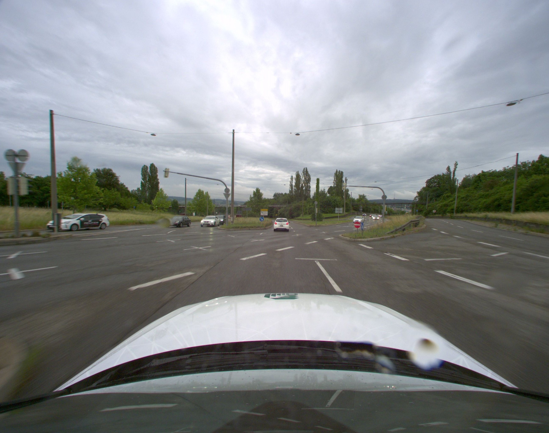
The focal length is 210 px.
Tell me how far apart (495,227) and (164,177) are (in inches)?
1596

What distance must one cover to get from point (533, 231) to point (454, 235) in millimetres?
15589

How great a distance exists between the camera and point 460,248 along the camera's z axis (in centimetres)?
955

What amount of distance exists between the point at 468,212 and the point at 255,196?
5791 cm

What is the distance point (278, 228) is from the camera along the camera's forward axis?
2152cm

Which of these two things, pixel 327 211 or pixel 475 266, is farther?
pixel 327 211

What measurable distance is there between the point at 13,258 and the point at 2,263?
83 cm

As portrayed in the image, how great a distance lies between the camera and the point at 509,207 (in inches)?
1537

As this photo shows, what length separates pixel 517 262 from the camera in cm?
674

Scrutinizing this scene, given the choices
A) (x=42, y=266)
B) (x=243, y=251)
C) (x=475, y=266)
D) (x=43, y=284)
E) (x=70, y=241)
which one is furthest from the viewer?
(x=70, y=241)

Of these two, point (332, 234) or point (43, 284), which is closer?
point (43, 284)

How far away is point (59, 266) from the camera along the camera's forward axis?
19.0 feet

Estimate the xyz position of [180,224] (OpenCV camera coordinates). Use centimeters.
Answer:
(-1142, 106, 2391)

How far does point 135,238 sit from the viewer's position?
41.8 feet

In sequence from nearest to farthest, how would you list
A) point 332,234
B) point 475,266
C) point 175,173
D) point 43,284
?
1. point 43,284
2. point 475,266
3. point 332,234
4. point 175,173

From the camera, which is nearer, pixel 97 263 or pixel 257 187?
pixel 97 263

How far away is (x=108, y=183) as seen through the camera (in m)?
66.7

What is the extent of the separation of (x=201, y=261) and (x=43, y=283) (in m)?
3.53

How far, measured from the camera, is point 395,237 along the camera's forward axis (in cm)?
1401

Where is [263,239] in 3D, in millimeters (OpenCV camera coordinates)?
(-1029, 1627, 13827)

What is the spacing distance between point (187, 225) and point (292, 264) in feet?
76.5

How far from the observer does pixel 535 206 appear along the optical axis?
105 feet

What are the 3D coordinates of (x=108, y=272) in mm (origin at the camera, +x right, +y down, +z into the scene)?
(-4438, 1477, 5372)
